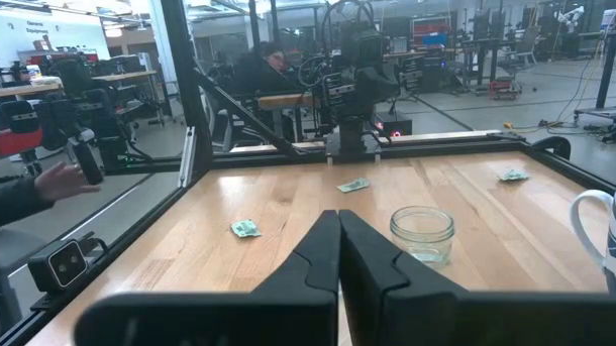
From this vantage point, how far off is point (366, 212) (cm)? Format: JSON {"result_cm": 52.3}
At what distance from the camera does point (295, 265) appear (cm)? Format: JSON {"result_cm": 6.6}
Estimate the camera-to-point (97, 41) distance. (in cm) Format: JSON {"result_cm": 462.8}
